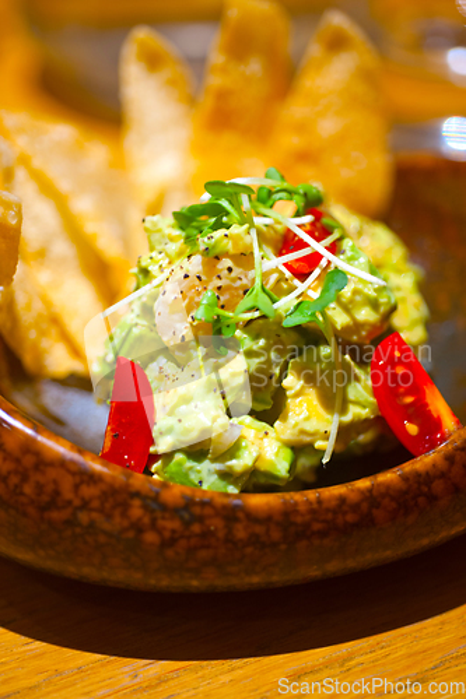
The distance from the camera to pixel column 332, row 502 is 169 millimeters.
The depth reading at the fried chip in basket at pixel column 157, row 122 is 298 millimeters.
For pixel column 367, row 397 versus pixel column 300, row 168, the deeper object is pixel column 300, row 168.
